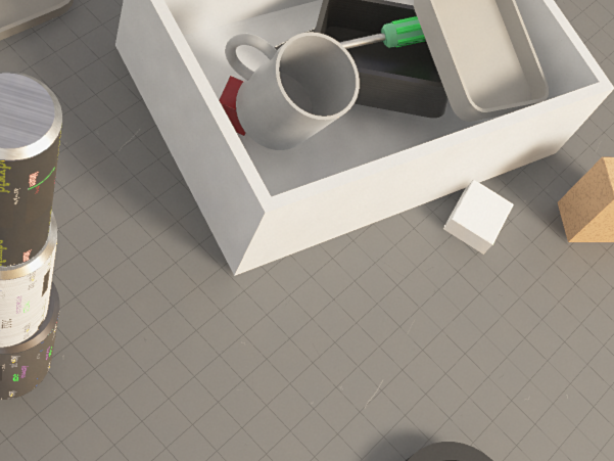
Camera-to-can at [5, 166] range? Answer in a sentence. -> The distance from the camera to the can at [5, 166] is 0.524 m.
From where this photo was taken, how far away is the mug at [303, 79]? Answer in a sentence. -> Looking through the camera, the mug at [303, 79] is about 0.980 m away.
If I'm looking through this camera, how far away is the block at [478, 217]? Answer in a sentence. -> The depth of the block at [478, 217] is 0.999 m.
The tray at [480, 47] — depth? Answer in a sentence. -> The distance between the lens and the tray at [480, 47] is 1.008 m.
